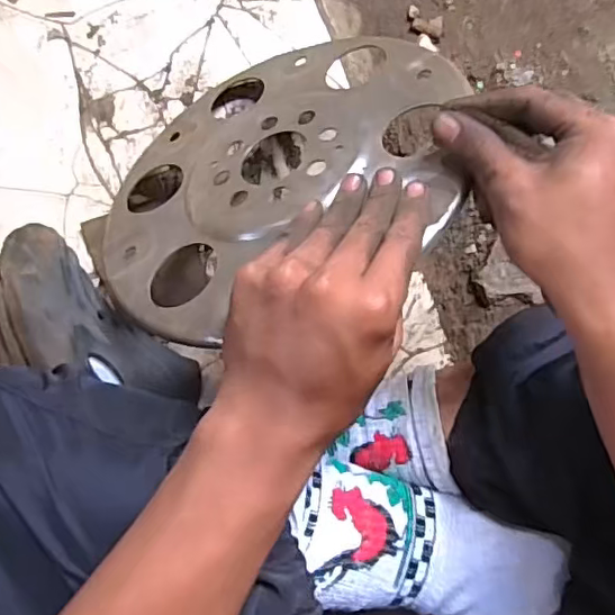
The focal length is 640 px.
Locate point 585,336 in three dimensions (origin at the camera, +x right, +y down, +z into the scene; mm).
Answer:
(134, 13, 304)

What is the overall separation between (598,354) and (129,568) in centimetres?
23.4

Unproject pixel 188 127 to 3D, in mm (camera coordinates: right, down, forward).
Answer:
(-93, -142, 490)

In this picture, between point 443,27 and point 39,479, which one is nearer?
point 39,479

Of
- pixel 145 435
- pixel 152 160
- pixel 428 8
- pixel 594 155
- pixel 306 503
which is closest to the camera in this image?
pixel 594 155

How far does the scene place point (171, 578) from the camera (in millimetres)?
290

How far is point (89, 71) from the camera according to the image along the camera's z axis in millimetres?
506

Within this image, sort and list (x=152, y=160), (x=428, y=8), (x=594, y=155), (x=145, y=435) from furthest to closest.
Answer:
(x=428, y=8) → (x=152, y=160) → (x=145, y=435) → (x=594, y=155)

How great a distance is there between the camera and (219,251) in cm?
40.3

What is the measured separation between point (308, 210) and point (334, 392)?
116 millimetres

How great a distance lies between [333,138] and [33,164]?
251 mm

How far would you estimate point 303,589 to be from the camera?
372 millimetres

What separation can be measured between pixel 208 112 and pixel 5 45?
0.17 m

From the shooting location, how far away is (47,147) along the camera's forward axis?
503 millimetres

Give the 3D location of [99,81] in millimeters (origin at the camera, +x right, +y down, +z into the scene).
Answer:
(-168, -184, 507)

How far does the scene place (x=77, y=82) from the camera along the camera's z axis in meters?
0.51

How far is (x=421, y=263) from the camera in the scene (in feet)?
1.75

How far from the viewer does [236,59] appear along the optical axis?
0.52 metres

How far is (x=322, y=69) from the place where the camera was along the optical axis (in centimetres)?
46.7

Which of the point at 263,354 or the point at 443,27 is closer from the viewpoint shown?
the point at 263,354

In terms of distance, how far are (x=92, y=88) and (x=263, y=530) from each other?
0.38 metres

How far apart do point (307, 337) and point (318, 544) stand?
6.30 inches
